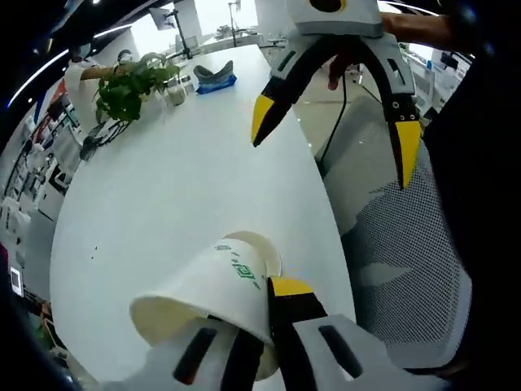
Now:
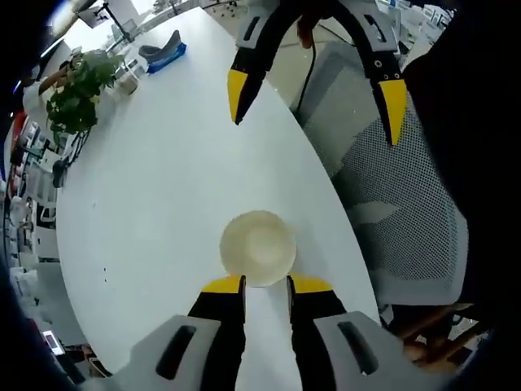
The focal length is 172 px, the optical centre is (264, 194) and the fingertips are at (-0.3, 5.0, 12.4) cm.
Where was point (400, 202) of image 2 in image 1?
[405, 266]
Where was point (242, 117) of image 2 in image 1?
[260, 141]
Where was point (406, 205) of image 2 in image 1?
[412, 270]
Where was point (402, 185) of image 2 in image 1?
[410, 249]
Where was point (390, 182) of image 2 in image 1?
[399, 245]
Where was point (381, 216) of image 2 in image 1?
[384, 279]
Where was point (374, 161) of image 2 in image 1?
[386, 222]
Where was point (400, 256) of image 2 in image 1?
[396, 320]
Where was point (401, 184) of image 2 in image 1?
[410, 248]
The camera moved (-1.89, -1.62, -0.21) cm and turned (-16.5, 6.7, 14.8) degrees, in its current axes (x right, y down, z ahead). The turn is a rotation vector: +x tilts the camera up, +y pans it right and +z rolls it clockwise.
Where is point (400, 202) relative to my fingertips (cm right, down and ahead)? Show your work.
Same point in image 1: (405, 266)
Lens distortion: too large to triangulate
Depth: about 21.4 cm
Right of the camera: about 21.8 cm
Down from the camera: about 1.3 cm
From the fingertips = (right, down, depth) - fingertips = (21.8, 1.3, 21.4) - (-0.3, 5.0, 12.4) = (22.1, -3.7, 9.0) cm
Between the fingers? no
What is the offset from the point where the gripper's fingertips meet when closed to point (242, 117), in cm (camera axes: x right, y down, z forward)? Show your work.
Same point in image 1: (260, 141)
Lens distortion: too large to triangulate
Depth: about 14.9 cm
Right of the camera: about -2.1 cm
Down from the camera: about -7.2 cm
From the fingertips = (right, down, depth) - fingertips = (-2.1, -7.2, 14.9) - (-0.3, 5.0, 12.4) = (-1.8, -12.2, 2.5) cm
Between the fingers? no
